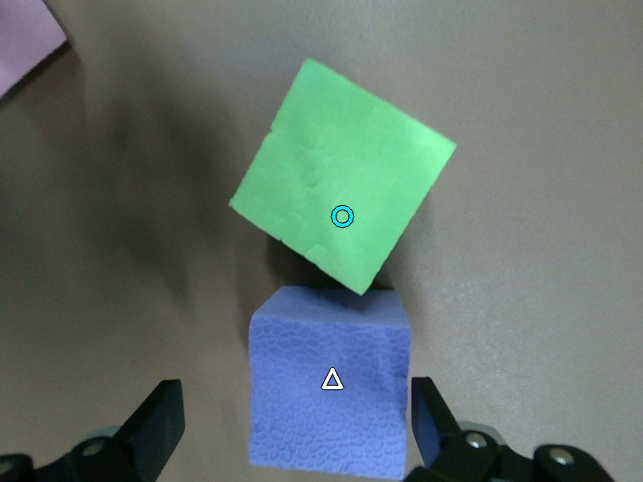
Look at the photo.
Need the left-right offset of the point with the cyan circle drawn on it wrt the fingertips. right: 17 millimeters
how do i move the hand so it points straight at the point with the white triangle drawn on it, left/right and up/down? right: 13 millimeters / up: 15 millimeters
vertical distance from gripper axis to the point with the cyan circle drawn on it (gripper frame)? up: 72 millimeters
